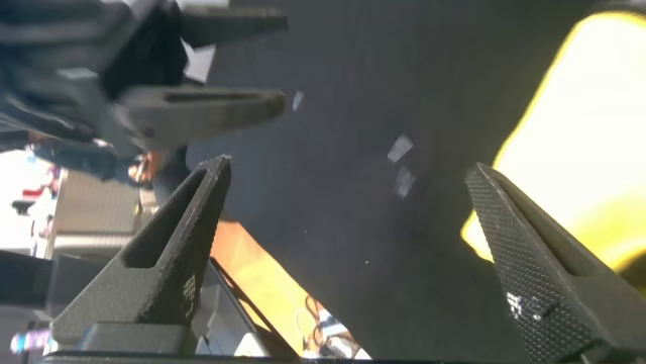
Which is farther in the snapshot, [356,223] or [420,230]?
[356,223]

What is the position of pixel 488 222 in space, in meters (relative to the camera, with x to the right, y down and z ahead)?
(0.059, 0.013, 0.115)

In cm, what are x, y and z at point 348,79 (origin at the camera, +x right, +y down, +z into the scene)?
(3.6, -13.7, 42.4)

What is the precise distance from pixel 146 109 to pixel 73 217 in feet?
9.373

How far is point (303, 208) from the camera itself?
45.2cm

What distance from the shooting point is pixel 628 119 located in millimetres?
166

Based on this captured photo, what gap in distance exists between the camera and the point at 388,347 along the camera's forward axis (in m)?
0.333

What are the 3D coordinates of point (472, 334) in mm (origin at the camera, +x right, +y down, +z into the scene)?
(130, 127, 278)

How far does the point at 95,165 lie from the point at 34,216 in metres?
1.304

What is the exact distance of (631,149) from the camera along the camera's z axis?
0.164m

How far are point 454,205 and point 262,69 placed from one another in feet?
1.375

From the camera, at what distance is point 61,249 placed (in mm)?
2333

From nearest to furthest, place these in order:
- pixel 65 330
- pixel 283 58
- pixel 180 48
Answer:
1. pixel 65 330
2. pixel 180 48
3. pixel 283 58

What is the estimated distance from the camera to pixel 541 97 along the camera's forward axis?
0.642 feet

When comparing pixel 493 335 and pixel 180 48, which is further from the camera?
pixel 493 335

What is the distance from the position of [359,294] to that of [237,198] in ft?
0.990

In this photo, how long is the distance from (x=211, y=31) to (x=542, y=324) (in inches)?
9.50

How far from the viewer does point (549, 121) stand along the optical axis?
7.45 inches

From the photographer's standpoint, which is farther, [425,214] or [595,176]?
[425,214]

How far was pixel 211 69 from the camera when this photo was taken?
728 millimetres

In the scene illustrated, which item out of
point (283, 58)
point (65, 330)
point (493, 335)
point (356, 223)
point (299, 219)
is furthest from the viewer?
point (283, 58)

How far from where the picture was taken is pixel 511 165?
0.659 ft

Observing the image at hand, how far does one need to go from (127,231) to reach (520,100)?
3006 mm
